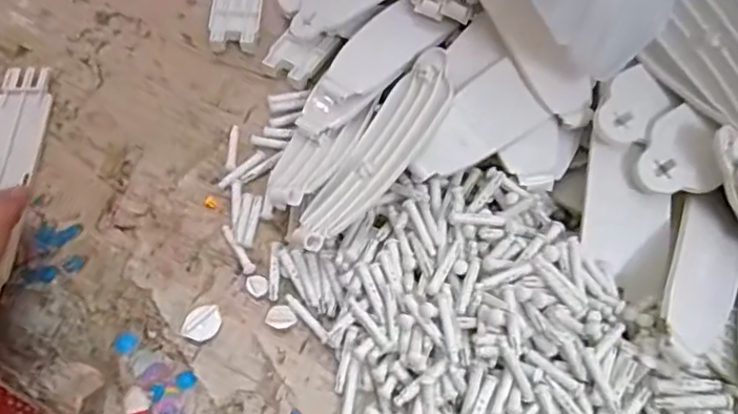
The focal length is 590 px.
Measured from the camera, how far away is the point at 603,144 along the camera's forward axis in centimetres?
37.0

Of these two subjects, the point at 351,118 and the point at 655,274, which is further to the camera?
the point at 351,118

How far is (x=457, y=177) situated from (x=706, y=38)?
170 mm

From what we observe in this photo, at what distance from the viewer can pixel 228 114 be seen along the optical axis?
0.449m

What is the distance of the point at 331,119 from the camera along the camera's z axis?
40.9cm

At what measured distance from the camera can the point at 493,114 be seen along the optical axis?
0.388 metres

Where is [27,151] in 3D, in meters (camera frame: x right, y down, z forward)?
(-0.242, -0.039, 0.419)

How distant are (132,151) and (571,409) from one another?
33.4cm

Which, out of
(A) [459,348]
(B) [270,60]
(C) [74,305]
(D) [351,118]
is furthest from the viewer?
(B) [270,60]

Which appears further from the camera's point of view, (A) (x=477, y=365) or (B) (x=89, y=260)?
(B) (x=89, y=260)

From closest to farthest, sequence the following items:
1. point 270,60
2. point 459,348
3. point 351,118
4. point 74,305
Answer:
point 459,348 < point 74,305 < point 351,118 < point 270,60

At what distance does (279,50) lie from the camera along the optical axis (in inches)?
18.22

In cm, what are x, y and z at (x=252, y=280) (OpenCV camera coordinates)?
(-7.4, 4.7, 37.7)

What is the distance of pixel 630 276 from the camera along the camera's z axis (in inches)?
14.22

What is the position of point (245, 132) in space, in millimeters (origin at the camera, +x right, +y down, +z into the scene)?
(-92, -55, 441)

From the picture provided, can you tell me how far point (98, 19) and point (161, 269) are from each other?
0.796 ft

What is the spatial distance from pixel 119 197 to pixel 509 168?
0.264 metres

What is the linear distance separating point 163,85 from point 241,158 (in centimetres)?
9.6

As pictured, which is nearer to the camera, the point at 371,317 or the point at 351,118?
the point at 371,317

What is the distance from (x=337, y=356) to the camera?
0.354 meters

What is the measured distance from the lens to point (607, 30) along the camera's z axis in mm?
332

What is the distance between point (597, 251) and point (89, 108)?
375 mm

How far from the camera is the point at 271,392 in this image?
0.347 m
